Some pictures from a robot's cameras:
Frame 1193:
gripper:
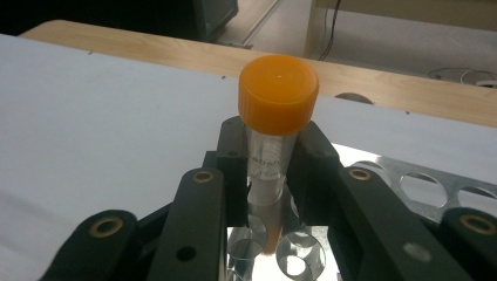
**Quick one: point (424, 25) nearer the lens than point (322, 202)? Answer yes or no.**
no

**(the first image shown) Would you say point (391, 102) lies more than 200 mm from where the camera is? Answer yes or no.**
yes

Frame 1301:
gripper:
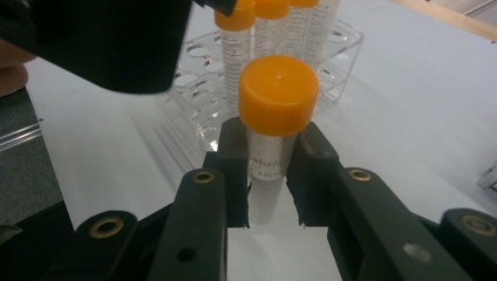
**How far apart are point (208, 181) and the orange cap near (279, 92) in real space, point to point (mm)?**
It's about 30 mm.

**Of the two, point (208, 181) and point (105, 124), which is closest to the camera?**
I'd say point (208, 181).

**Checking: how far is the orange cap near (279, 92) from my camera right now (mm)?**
Around 56 mm.

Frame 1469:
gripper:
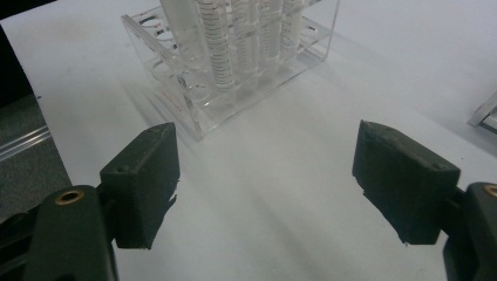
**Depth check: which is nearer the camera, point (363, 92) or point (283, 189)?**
It's point (283, 189).

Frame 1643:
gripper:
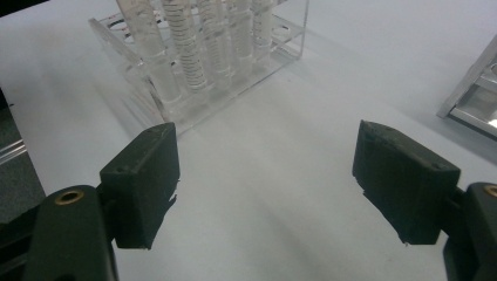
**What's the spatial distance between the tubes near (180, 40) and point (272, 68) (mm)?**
Looks like 109 mm.

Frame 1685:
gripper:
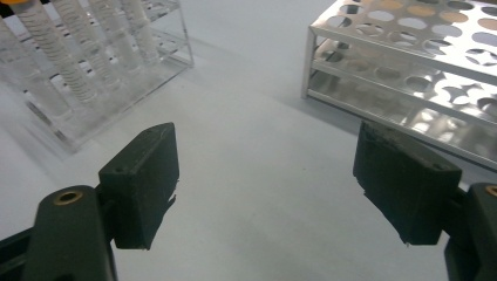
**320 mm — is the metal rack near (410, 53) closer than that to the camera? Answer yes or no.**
yes

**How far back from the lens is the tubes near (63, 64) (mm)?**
The tubes near (63, 64) sits about 189 mm away.

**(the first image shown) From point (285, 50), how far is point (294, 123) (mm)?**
Approximately 1755 mm.

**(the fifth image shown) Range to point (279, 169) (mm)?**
Maybe 198 mm.

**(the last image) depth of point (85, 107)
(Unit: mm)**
Estimated at 217 mm.

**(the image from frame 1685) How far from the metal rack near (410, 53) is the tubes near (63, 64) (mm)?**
I get 245 mm.

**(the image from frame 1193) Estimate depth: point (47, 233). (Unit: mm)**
Close to 182 mm.

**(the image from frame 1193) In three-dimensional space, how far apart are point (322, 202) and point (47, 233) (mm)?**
Estimated: 203 mm.

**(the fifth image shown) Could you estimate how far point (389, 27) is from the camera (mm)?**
Around 185 mm.

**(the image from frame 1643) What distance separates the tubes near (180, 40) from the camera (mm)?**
It's roughly 165 mm from the lens.

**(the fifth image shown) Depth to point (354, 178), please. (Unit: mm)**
Estimated at 189 mm.

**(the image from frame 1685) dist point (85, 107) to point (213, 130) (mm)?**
About 112 mm, straight-line.

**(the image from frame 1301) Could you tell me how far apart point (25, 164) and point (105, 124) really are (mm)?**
Looks like 1092 mm.

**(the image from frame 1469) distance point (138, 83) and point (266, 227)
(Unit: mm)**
188 mm or so.

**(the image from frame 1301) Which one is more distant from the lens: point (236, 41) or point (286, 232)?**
Point (286, 232), by depth.

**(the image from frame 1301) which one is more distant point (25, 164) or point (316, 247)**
Point (25, 164), I'd say.

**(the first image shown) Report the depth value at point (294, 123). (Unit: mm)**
I'd estimate 61 mm.

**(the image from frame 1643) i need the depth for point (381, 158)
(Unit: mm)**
The depth is 80 mm.

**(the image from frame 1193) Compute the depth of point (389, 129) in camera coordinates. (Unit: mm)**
I'd say 243 mm.

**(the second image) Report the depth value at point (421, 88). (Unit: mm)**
Approximately 271 mm.

